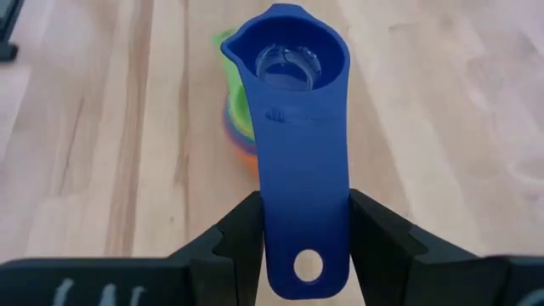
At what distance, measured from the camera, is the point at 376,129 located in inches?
10.05

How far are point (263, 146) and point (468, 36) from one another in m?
0.32

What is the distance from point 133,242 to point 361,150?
0.21 m

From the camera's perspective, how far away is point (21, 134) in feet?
0.90

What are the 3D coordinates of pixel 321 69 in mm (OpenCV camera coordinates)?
(20, -35, 114)

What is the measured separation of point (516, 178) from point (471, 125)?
57mm

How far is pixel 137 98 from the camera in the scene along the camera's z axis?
0.939 ft

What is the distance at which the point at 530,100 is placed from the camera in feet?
0.85

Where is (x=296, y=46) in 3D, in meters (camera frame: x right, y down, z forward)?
(0.010, -0.046, 0.116)

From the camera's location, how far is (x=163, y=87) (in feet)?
0.95

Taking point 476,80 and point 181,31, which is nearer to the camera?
point 476,80

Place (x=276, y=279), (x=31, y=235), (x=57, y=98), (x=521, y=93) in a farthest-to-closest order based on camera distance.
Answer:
(x=57, y=98)
(x=521, y=93)
(x=31, y=235)
(x=276, y=279)

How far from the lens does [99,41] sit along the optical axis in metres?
0.33

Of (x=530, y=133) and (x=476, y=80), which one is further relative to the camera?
(x=476, y=80)

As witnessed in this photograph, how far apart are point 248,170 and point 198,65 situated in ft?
0.46

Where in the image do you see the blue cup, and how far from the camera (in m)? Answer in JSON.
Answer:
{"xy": [303, 135], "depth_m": 0.098}

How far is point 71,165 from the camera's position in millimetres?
257

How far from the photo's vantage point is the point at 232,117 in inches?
7.67
